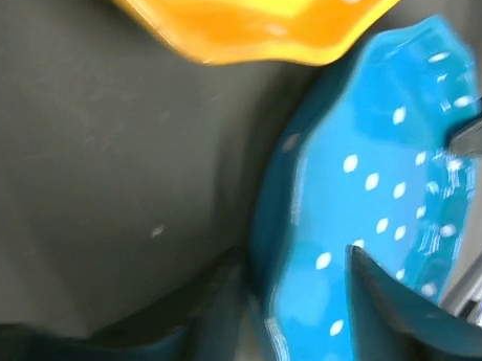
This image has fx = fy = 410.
So, is the blue plate at (363, 175) within 20 mm of the straight line the gripper's pointing along?
(1) No
(2) Yes

1

Relative to the gripper, is the orange plate at (222, 7) on the left side?
(1) Yes
(2) No

1

To get to the orange plate at (222, 7), which way along the depth axis does the blue plate at (363, 175) move, closer to the camera or farther from it?
(1) closer
(2) farther

1

can you tell me if the orange plate at (222, 7) is down or up from the blue plate at (363, 175) in the picture?
(1) up
(2) down

1

